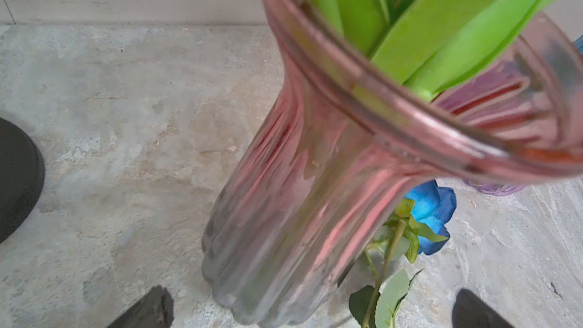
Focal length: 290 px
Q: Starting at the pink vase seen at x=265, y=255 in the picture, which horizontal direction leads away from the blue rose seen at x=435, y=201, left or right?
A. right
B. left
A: B
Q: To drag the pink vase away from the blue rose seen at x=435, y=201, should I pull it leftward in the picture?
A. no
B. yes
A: B
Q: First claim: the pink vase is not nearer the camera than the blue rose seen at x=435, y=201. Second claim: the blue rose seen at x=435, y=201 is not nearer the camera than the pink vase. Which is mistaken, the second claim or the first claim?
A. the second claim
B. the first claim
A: B
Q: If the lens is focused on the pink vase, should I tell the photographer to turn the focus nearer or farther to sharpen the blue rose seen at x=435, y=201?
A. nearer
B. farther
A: B
